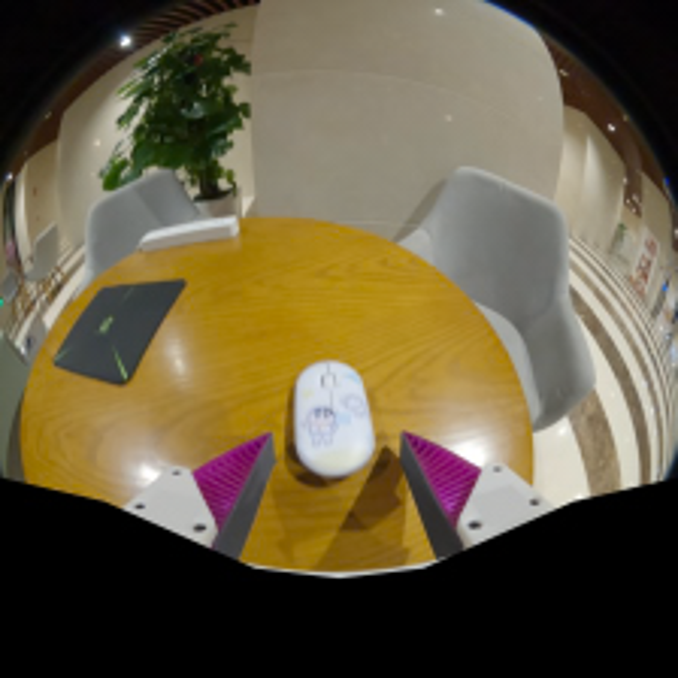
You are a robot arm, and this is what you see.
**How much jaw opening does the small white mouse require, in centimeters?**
5.8

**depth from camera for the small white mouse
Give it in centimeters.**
19.0

